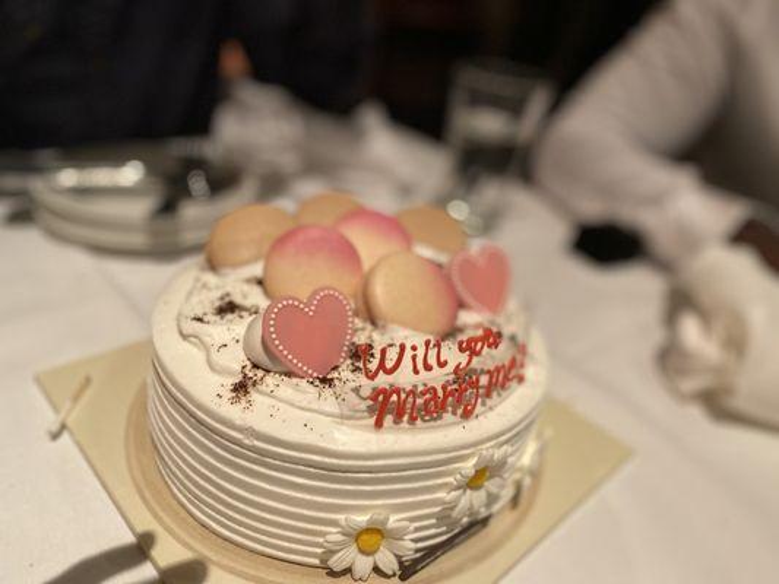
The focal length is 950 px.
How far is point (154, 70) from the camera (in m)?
0.764
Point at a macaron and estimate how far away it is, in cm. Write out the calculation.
Position in the image: (312, 263)
Endpoints: (265, 267), (358, 260)
Apparent size = sqrt((358 - 265)**2 + (267 - 260)**2) = 93 px
Physical size ~ 4.4 cm
Depth = focal length * physical size / apparent size = 950 * 4.4 / 93 = 44.9 cm
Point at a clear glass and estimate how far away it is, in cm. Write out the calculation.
Position in the image: (490, 133)
Endpoints: (468, 232), (509, 62)
Apparent size = sqrt((509 - 468)**2 + (232 - 62)**2) = 175 px
Physical size ~ 13.8 cm
Depth = focal length * physical size / apparent size = 950 * 13.8 / 175 = 74.9 cm
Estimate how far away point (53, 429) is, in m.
0.469
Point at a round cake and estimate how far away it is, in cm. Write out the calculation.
Position in the image: (344, 387)
Endpoints: (148, 384), (542, 390)
Apparent size = sqrt((542 - 148)**2 + (390 - 384)**2) = 394 px
Physical size ~ 17.5 cm
Depth = focal length * physical size / apparent size = 950 * 17.5 / 394 = 42.2 cm
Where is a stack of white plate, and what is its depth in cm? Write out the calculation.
Position in the image: (133, 215)
Endpoints: (37, 215), (253, 197)
Apparent size = sqrt((253 - 37)**2 + (215 - 197)**2) = 217 px
Physical size ~ 14.2 cm
Depth = focal length * physical size / apparent size = 950 * 14.2 / 217 = 62.2 cm
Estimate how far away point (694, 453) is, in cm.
55.6
